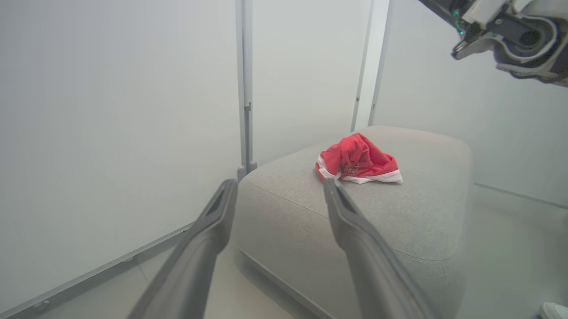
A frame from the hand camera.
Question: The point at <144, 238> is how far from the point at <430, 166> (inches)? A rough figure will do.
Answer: ~35 in.

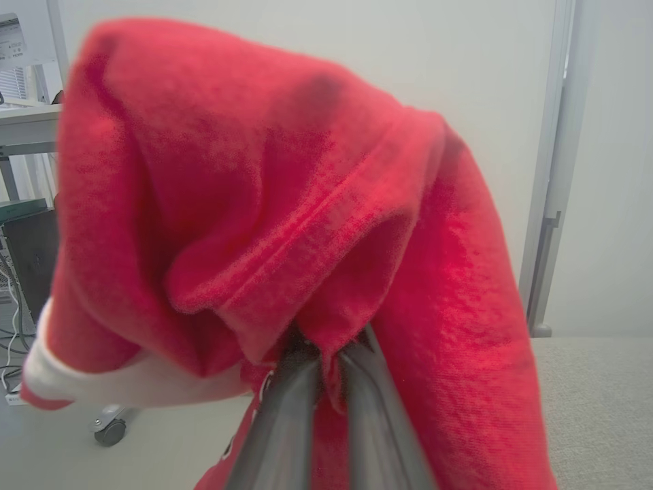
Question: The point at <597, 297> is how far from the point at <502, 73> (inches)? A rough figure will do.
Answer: ~20 in.

